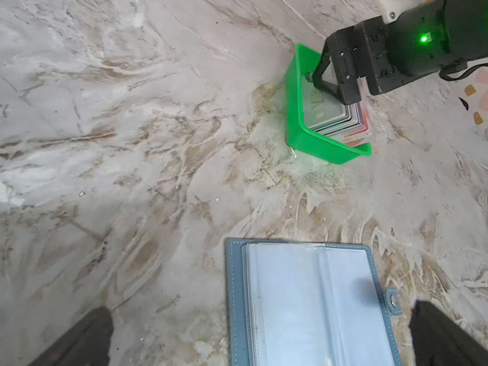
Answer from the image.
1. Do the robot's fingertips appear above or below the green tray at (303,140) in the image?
below
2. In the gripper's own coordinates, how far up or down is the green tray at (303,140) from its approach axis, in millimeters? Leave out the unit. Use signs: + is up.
-51
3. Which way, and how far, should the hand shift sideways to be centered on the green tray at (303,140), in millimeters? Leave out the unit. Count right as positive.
45
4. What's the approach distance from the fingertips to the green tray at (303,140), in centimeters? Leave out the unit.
22.9
